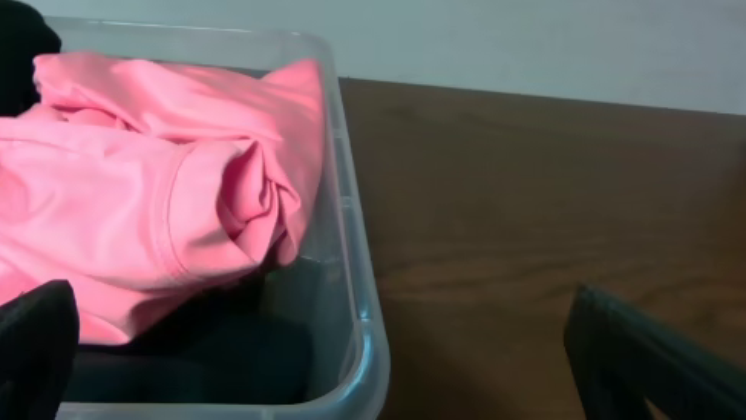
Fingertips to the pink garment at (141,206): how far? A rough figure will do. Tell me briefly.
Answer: 9 cm from the fingertips.
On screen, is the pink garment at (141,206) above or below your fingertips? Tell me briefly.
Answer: In the 2D image, the pink garment at (141,206) is above the fingertips.
